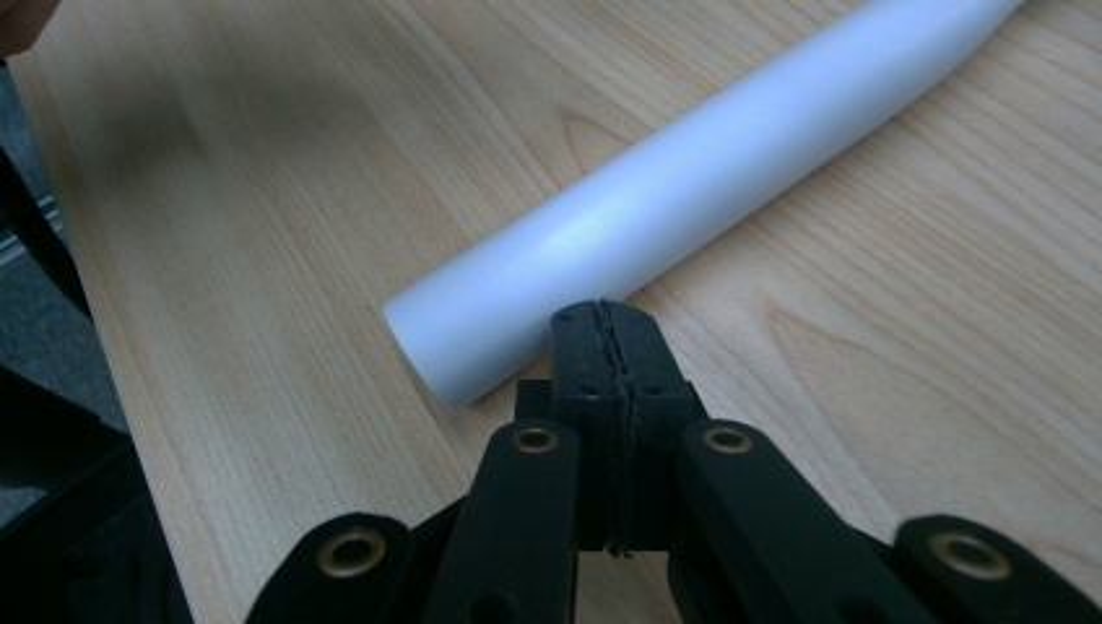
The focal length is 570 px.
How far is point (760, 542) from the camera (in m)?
0.054
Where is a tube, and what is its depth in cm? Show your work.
Location: (640, 214)
Edge pixels: (677, 120), (739, 216)
Apparent size = sqrt((739 - 677)^2 + (216 - 120)^2) = 114 px
True size ≈ 2.4 cm
Distance = focal length * true size / apparent size = 570 * 2.4 / 114 = 12.0 cm
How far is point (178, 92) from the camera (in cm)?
17.1
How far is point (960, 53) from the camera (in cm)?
12.0
